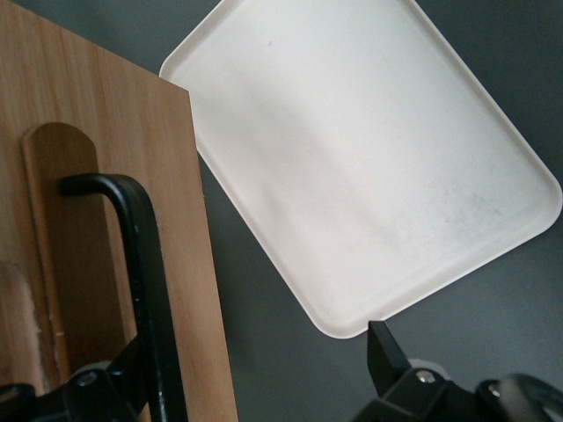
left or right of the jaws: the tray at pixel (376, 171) right
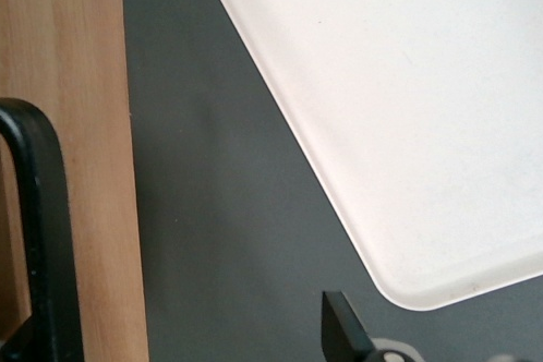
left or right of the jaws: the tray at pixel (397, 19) right
